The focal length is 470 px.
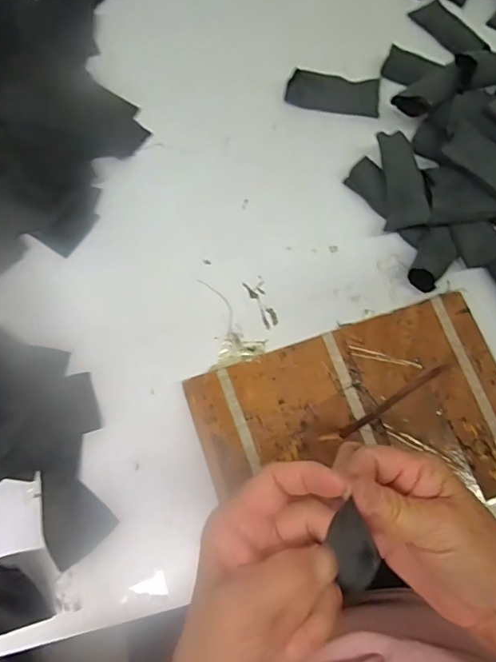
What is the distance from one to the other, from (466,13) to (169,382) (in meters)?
0.561

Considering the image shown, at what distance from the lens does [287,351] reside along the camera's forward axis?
428 mm

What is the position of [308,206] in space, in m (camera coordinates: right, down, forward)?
(0.063, -0.128, 0.481)

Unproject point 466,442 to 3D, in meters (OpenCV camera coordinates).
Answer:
(0.187, 0.096, 0.402)

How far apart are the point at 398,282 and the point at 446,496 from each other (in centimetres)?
25.1

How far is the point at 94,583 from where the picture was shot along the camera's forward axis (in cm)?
38.6

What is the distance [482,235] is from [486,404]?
0.157 m

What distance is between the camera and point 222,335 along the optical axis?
17.42 inches

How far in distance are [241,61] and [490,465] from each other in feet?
1.663

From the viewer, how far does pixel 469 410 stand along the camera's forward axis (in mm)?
410

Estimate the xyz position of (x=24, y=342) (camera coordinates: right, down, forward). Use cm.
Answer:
(-20.5, 1.1, 43.3)

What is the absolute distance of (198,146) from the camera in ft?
1.674

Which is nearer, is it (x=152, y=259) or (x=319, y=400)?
(x=319, y=400)

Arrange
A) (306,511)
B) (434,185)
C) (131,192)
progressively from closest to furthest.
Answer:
(306,511) < (434,185) < (131,192)

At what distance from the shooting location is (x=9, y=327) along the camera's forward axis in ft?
1.437

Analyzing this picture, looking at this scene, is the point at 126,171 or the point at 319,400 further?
the point at 126,171

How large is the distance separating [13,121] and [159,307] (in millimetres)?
234

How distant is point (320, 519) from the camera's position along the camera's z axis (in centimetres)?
23.6

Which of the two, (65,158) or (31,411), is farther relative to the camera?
(65,158)

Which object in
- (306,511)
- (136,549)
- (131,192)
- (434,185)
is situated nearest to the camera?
(306,511)

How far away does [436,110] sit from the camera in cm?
47.1

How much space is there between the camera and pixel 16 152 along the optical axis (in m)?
0.453

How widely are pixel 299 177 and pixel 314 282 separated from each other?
11.7 centimetres
